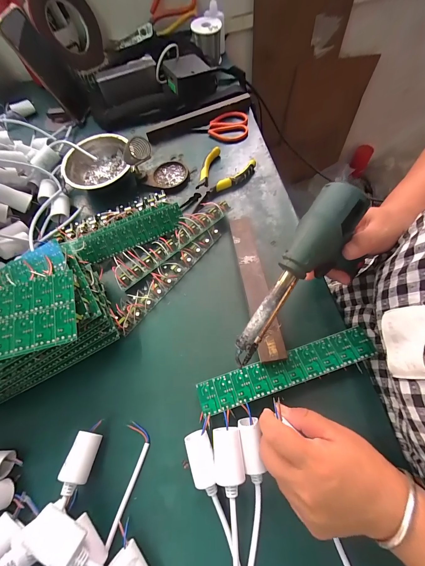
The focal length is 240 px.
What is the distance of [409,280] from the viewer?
20.7 centimetres

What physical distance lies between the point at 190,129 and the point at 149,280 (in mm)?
311

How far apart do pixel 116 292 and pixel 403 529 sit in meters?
0.38

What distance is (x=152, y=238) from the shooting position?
370 mm

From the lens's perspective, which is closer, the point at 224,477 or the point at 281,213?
the point at 224,477

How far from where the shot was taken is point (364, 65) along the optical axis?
638 millimetres

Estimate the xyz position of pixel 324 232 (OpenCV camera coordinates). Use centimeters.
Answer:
(9.5, -4.3, 20.5)

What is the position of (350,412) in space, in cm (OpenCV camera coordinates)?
(15.1, 14.3, 26.4)

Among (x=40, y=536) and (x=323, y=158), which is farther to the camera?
(x=323, y=158)

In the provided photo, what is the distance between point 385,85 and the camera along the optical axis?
706mm

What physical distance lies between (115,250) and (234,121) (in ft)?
1.08

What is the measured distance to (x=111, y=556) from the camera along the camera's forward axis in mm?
228

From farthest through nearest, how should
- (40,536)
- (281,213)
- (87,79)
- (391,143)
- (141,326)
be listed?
(391,143)
(87,79)
(281,213)
(141,326)
(40,536)

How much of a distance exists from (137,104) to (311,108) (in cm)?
52.8

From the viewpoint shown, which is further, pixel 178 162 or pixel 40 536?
pixel 178 162

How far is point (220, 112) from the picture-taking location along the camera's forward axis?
0.45m

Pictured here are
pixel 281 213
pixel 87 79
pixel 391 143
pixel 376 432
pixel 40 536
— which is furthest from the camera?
pixel 391 143

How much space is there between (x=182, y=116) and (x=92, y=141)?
170mm

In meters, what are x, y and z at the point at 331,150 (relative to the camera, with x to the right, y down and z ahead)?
(0.418, -0.467, 0.847)

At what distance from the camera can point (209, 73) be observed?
1.478 ft

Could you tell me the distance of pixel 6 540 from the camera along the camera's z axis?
0.734 ft

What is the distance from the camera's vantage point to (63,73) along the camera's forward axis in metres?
0.47

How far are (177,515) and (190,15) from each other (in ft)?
2.46
